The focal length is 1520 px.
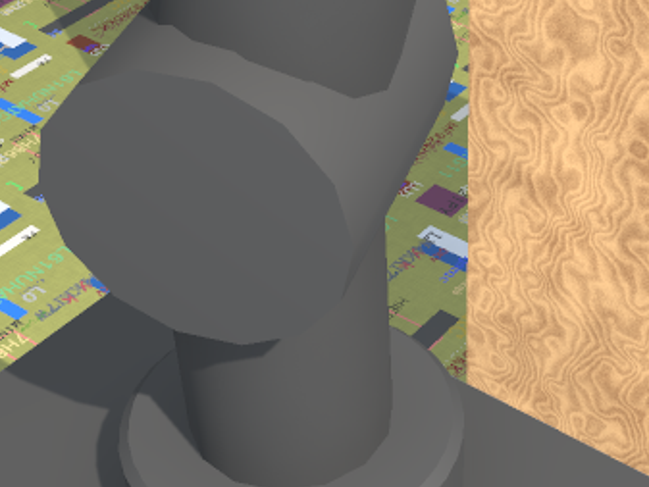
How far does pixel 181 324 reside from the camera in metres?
0.466

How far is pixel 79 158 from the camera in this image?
17.22 inches

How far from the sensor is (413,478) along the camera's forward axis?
0.528 m

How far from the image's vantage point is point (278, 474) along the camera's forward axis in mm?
522

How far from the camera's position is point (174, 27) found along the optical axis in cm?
42.5

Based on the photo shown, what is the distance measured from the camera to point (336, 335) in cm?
49.0

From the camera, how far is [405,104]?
455mm

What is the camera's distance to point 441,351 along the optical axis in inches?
60.13

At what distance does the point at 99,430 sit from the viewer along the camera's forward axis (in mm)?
605
